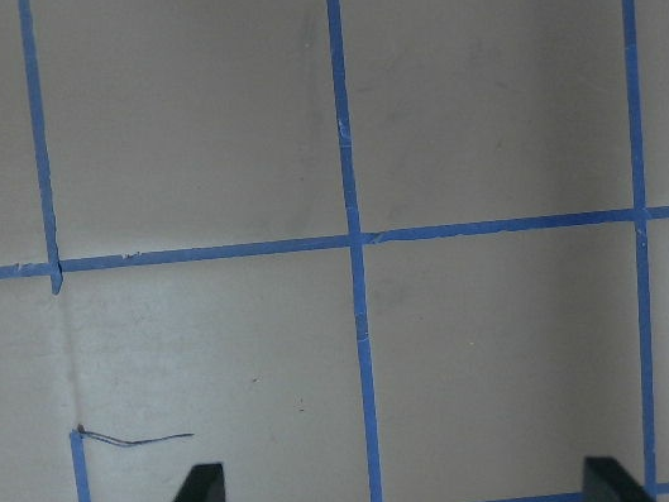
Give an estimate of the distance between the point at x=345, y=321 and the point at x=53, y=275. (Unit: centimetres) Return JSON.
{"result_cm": 24.3}
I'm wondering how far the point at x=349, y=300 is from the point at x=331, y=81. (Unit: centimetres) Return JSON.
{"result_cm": 17.9}
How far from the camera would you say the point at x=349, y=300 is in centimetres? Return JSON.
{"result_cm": 49.0}
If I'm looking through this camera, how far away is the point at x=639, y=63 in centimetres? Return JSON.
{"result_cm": 47.4}
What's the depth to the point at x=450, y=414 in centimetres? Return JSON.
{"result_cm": 49.5}
